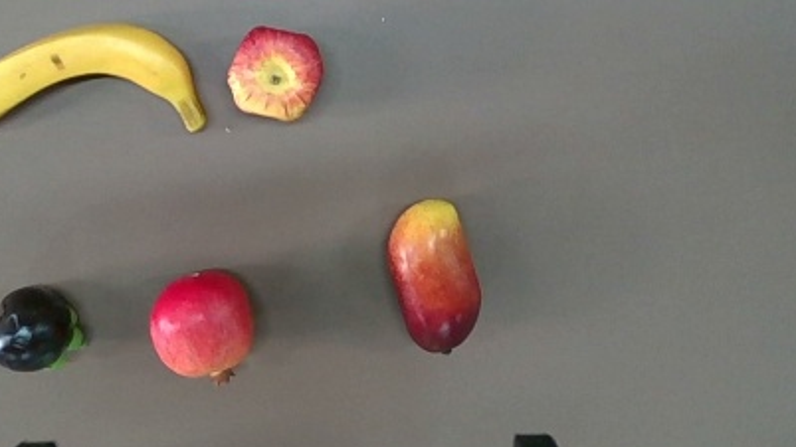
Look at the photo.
(1) A person stands opposite the camera, facing it. Is 'reach right from the small dark purple fruit near 32,333' the right advice for getting the pomegranate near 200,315?
a: yes
b: no
Solution: b
(2) Which is horizontally closer to the right edge of the image, the pomegranate or the elongated red-yellow fruit near 428,256?
a: the pomegranate
b: the elongated red-yellow fruit
Solution: b
(3) If the gripper drifted off the yellow banana and ended up over the elongated red-yellow fruit near 428,256, which way did it drift, right or left?
a: right
b: left
Solution: a
(4) Reading the image from its top edge downward, does the small dark purple fruit near 32,333 come before the yellow banana?
a: no
b: yes
Solution: a
(5) If your eyes travel down the frame, which of the small dark purple fruit near 32,333 or the elongated red-yellow fruit near 428,256 is the final one they meet?
a: the elongated red-yellow fruit
b: the small dark purple fruit
Solution: b
(6) If the small dark purple fruit near 32,333 were shoved straight toward the apple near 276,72, which way would it slide in the camera's view, right or left?
a: left
b: right
Solution: b
